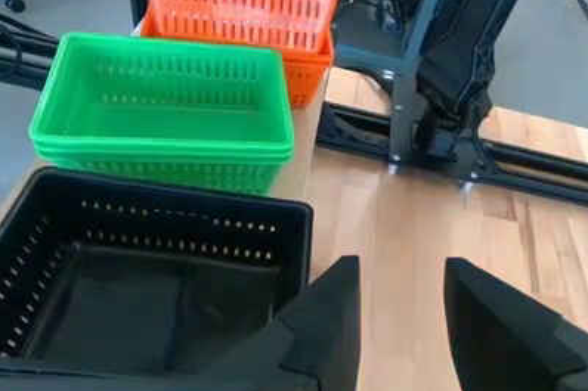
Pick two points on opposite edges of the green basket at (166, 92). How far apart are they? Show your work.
Real span ~ 15.1 cm
Edge pixels: (44, 90), (291, 126)
Span in the image = sqrt((291 - 44)**2 + (126 - 90)**2) = 250 px
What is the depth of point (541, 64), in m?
2.900
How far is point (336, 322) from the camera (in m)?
0.072
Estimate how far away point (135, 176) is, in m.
0.297
